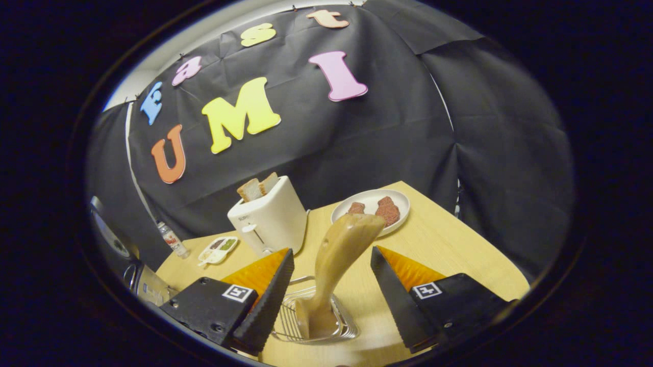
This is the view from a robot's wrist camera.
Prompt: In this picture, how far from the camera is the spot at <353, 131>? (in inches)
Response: 23.5 inches

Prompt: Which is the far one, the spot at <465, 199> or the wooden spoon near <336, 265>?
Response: The spot at <465, 199>

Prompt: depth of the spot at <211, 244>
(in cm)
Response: 47.3 centimetres

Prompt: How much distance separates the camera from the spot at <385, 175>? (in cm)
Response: 64.8 centimetres

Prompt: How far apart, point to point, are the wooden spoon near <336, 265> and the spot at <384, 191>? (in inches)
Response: 14.9 inches

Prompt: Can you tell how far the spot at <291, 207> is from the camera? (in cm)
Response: 38.9 centimetres

